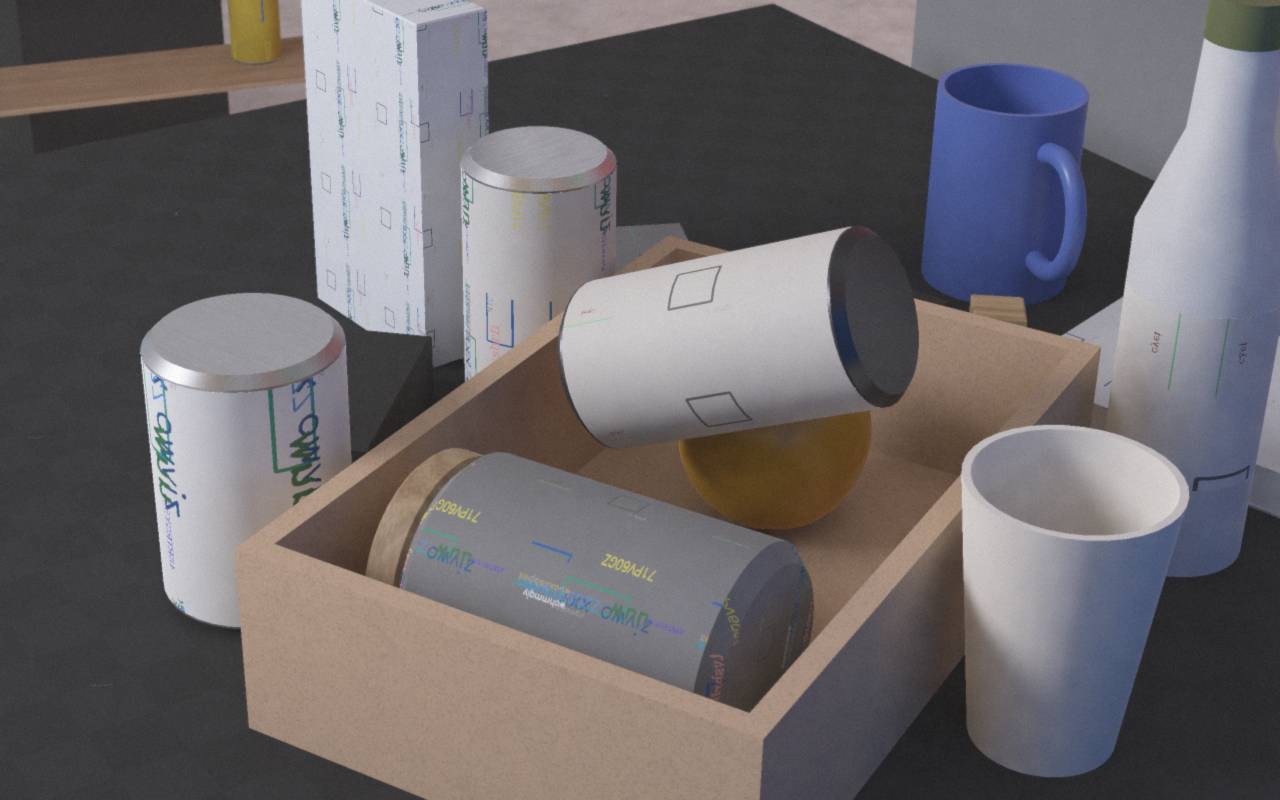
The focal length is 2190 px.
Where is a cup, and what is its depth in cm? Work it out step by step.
Pixel: (1060, 589)
Opposite edges: (1075, 426), (1075, 774)
Span in the image = 774 − 426 = 348 px
Actual span ≈ 12.0 cm
Distance = focal length × actual span ÷ span in the image = 2190 × 12.0 ÷ 348 = 75.5 cm
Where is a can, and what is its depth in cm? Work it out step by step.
Pixel: (531, 232)
Opposite edges: (463, 254), (614, 251)
Span in the image = √((614 − 463)² + (254 − 251)²) = 151 px
Actual span ≈ 6.4 cm
Distance = focal length × actual span ÷ span in the image = 2190 × 6.4 ÷ 151 = 92.8 cm
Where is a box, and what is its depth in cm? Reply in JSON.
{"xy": [394, 158], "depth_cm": 97.7}
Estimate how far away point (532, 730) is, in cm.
70.2
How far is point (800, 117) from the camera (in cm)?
130.0
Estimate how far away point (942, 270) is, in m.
1.090
